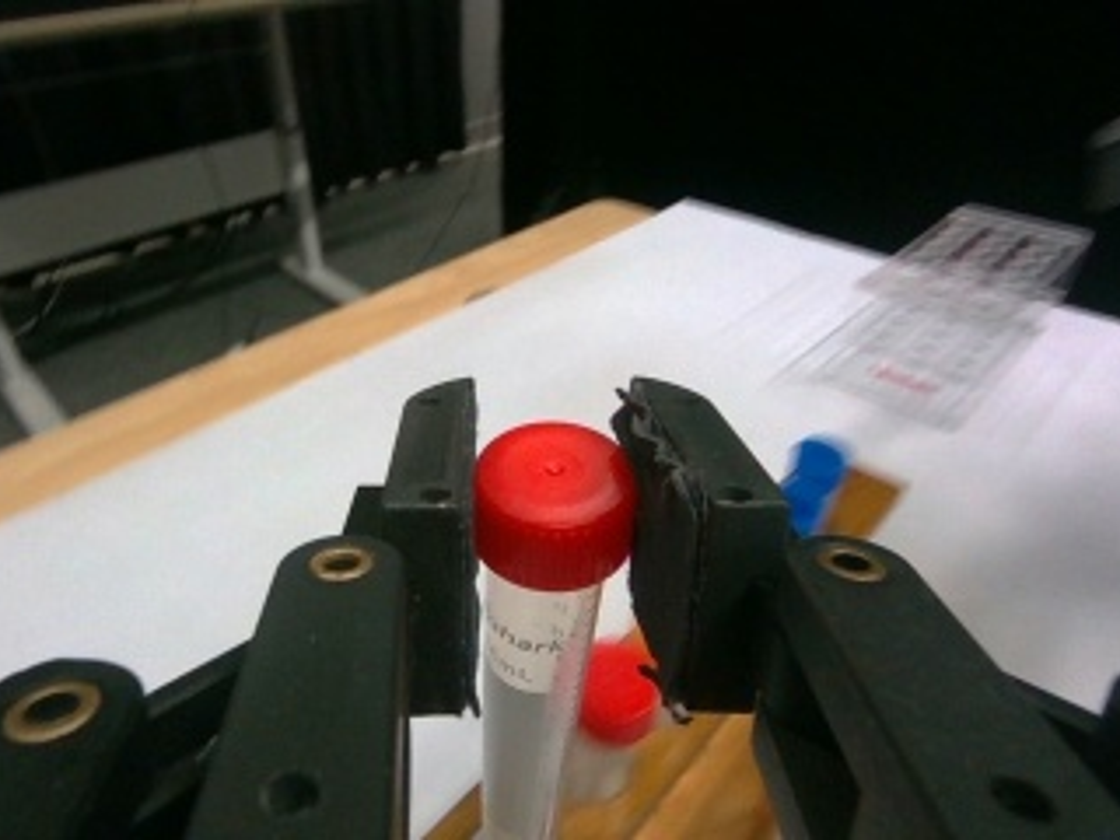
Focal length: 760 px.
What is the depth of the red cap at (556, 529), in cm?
10.2
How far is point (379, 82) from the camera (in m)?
2.426
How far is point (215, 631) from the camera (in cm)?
33.8
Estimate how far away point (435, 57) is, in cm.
253.0
